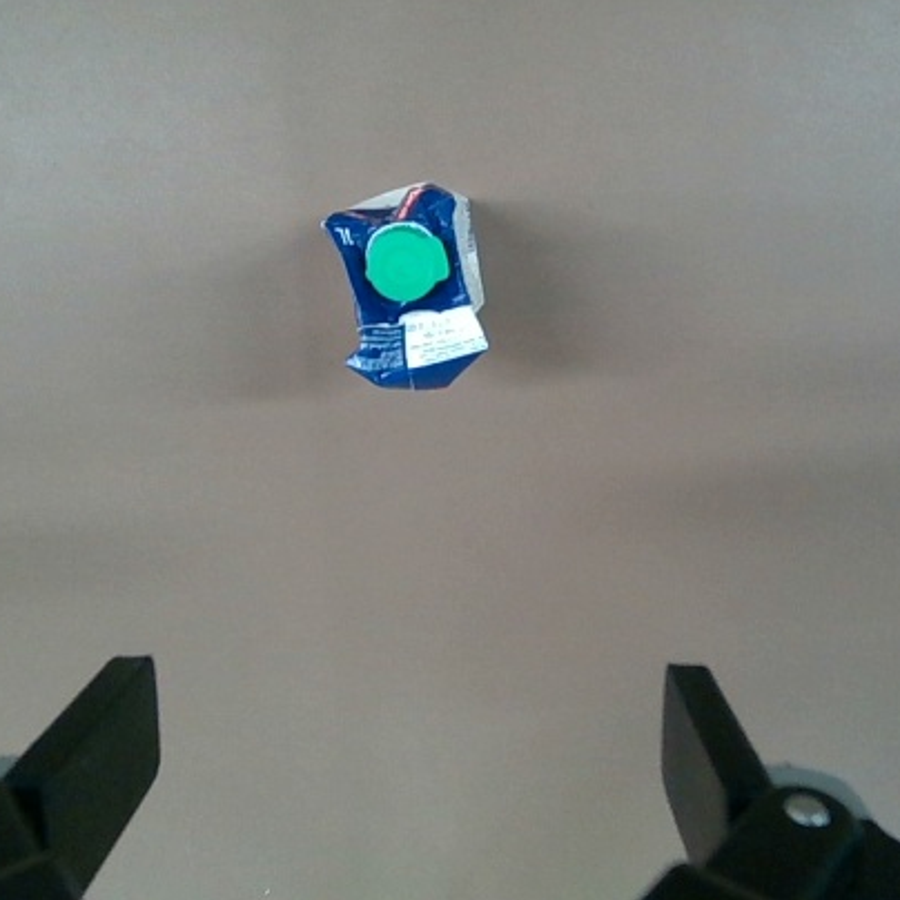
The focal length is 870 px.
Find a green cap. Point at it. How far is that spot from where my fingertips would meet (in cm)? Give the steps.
Where the fingertips would meet: at (418, 684), depth ≈ 16.4 cm
Green cap: at (408, 261), depth ≈ 36.5 cm
Forward = object depth - fingertip depth = 36.5 - 16.4 = 20.1 cm
Right of the fingertips ≈ -1.7 cm
Down from the fingertips ≈ -10.6 cm
Straight-line distance = √(forward² + right² + down²) = √(20.1² + (-1.7)² + (-10.6)²) = 22.8 cm
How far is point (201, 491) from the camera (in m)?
0.58
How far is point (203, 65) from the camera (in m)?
0.53
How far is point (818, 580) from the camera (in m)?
0.60
